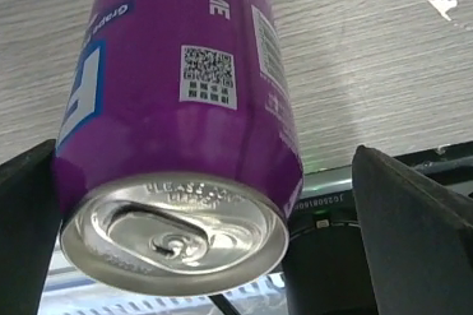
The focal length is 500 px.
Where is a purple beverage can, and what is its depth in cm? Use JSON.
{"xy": [180, 168], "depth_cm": 10.2}
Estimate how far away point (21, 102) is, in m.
0.242
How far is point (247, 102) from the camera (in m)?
0.115
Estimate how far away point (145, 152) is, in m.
0.103
